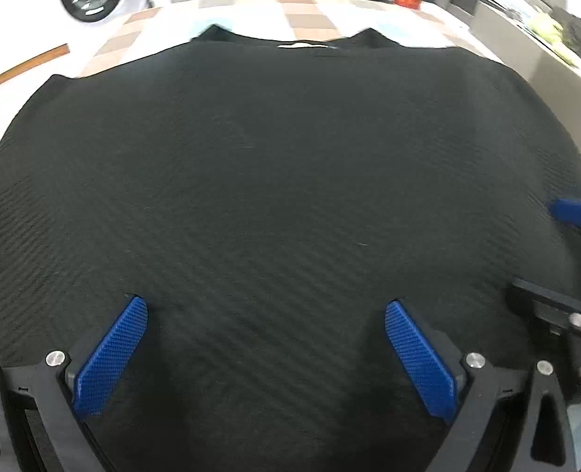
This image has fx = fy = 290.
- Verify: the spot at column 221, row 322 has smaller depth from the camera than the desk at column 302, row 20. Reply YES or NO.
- YES
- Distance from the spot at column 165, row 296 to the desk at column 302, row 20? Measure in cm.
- Measured point to point, the desk at column 302, row 20 and the spot at column 165, row 296 are 37.8cm apart.
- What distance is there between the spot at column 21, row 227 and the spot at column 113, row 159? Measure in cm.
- As the crow flies, the spot at column 21, row 227 to the spot at column 113, row 159 is 7.6cm.
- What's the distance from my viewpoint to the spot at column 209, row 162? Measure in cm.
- From where the picture was taken, the spot at column 209, row 162 is about 15.3cm away.
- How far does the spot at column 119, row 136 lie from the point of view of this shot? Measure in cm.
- The picture puts the spot at column 119, row 136 at a depth of 16.0cm.
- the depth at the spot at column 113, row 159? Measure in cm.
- The spot at column 113, row 159 has a depth from the camera of 15.0cm.
